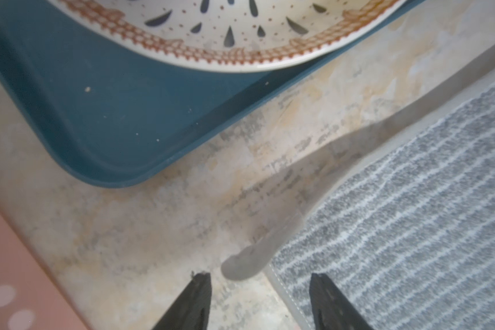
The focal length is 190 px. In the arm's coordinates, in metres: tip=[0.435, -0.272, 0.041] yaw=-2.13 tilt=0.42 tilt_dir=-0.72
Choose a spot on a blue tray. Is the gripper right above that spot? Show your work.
Blue tray: pixel (106, 120)
Going straight down, the gripper lands at: (248, 248)
Error right in the picture: about -0.079 m
Error up in the picture: about 0.072 m
Picture right, in the arm's axes = (cos(yaw), sin(yaw)) = (cos(-2.13), sin(-2.13)) = (-0.531, -0.848)
Picture up, in the arm's axes = (-sin(yaw), cos(yaw)) = (0.848, -0.531)
Move = error right * picture right + error up * picture up = -0.079 * (-0.531, -0.848) + 0.072 * (0.848, -0.531) = (0.103, 0.029) m
New position = tip + move = (0.435, -0.272) + (0.103, 0.029) = (0.538, -0.243) m
Length of the move = sqrt(0.103^2 + 0.029^2) = 0.107 m
Lined up (within 0.02 m)? 0.107 >= 0.02, so no
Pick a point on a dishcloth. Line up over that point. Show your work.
Dishcloth: pixel (421, 225)
Going straight down, the gripper lands at: (248, 248)
Error right in the picture: about 0.111 m
Error up in the picture: about 0.011 m
Picture right, in the arm's axes = (cos(yaw), sin(yaw)) = (cos(-2.13), sin(-2.13)) = (-0.531, -0.848)
Picture up, in the arm's axes = (-sin(yaw), cos(yaw)) = (0.848, -0.531)
Move = error right * picture right + error up * picture up = 0.111 * (-0.531, -0.848) + 0.011 * (0.848, -0.531) = (-0.050, -0.100) m
New position = tip + move = (0.435, -0.272) + (-0.050, -0.100) = (0.385, -0.372) m
Length of the move = sqrt((-0.050)^2 + (-0.100)^2) = 0.112 m
Lined up already (within 0.02 m)? 0.112 >= 0.02, so no
